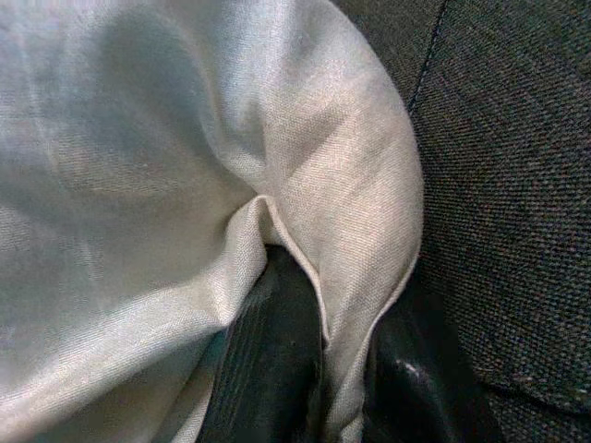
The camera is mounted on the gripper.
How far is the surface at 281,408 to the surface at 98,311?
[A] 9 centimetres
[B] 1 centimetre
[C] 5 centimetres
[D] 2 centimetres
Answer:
C
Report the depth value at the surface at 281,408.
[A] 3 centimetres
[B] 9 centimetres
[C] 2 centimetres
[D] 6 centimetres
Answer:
D
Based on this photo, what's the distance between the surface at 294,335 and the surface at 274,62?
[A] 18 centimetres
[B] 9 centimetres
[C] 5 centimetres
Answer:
C
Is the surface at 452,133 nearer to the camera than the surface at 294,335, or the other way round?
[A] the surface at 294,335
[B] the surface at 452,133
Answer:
A
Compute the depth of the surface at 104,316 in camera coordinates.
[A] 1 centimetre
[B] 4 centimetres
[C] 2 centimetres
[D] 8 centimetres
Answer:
D
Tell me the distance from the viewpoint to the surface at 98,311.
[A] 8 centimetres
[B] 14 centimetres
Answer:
A
